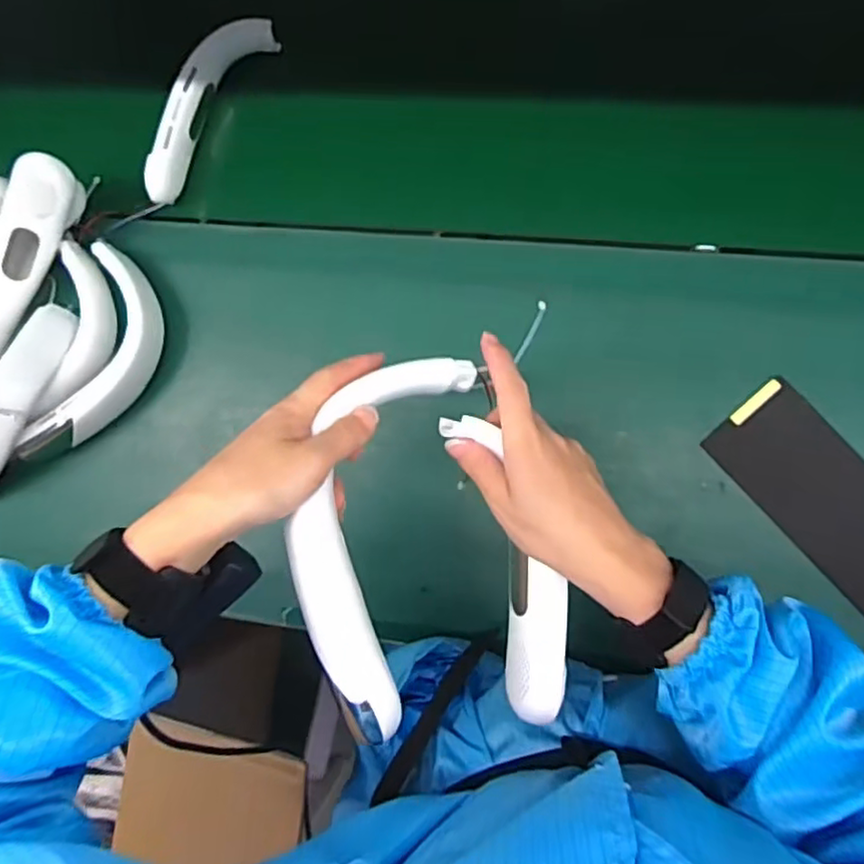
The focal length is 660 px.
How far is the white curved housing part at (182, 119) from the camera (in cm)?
65.1
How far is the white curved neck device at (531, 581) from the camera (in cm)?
39.7
